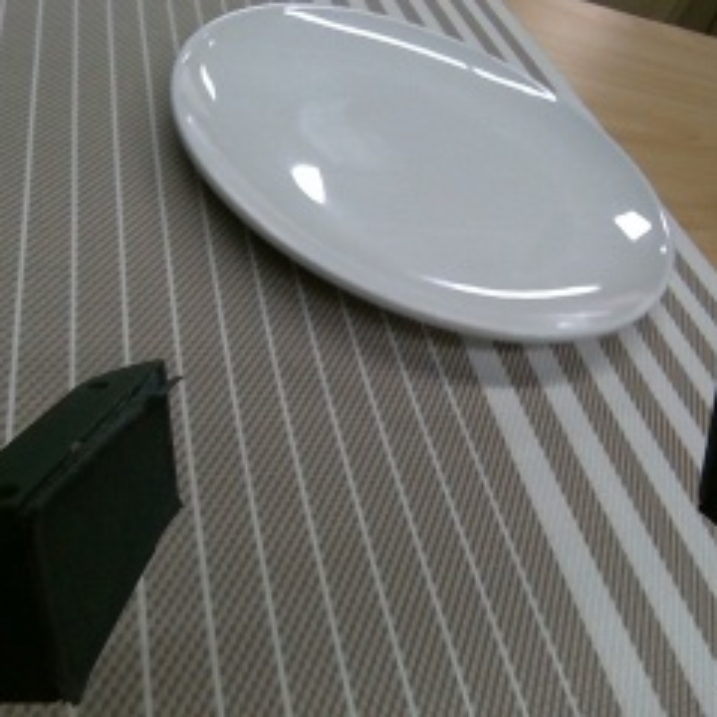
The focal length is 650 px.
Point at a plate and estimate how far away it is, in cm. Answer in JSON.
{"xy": [422, 165], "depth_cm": 26.5}
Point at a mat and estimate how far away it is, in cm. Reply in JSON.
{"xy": [348, 509], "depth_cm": 15.9}
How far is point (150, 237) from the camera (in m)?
0.195
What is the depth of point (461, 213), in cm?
25.3
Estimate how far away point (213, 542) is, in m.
0.144
